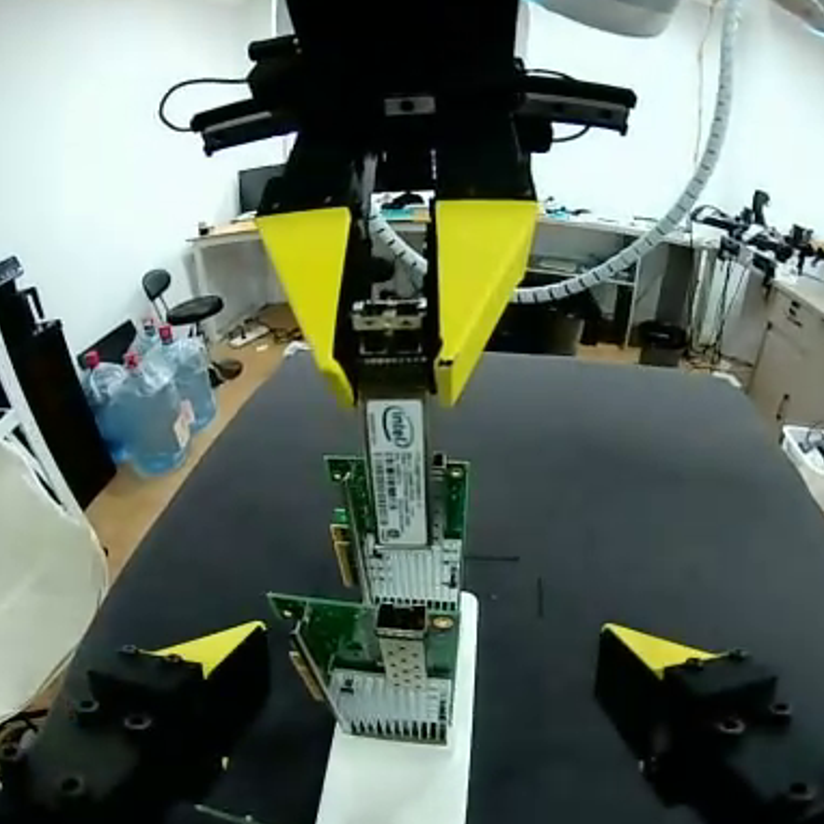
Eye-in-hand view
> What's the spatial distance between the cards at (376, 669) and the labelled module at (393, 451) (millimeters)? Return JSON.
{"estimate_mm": 99}
